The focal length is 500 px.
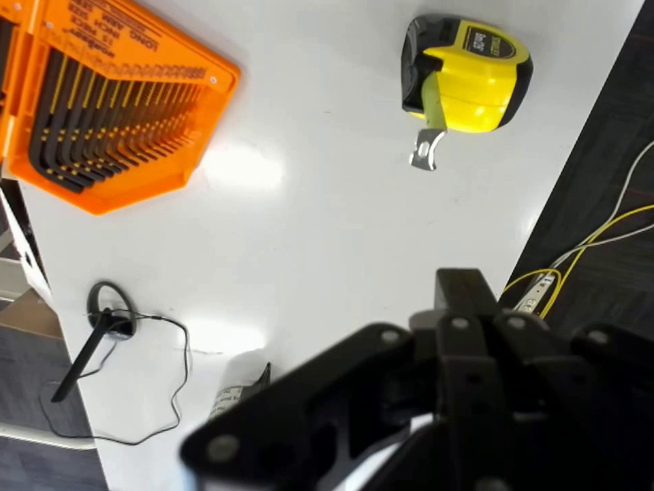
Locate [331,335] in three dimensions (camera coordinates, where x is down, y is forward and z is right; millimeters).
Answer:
(98, 545, 6)

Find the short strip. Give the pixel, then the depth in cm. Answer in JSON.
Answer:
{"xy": [431, 103], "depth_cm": 28.0}

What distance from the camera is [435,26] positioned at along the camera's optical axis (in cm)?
32.3

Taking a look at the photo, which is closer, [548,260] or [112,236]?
[112,236]

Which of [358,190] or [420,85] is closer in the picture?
[420,85]

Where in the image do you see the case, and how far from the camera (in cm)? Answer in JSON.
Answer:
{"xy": [128, 114], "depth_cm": 39.7}

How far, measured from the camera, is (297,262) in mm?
488

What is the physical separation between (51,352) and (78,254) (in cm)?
209.9

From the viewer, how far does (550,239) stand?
1.676m

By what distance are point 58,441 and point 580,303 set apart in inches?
67.24

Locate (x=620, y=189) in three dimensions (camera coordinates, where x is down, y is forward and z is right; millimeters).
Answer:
(-179, 1527, 935)

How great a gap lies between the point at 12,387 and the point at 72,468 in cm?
67.9

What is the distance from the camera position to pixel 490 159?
1.295 feet

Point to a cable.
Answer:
(181, 382)

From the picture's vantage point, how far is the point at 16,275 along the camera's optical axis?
55.22 inches

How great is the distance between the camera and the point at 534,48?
13.35 inches

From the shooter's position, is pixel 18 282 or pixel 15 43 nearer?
pixel 15 43

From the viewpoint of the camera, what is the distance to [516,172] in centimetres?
39.8

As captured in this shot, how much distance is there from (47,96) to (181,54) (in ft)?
0.377

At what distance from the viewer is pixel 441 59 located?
0.289 meters
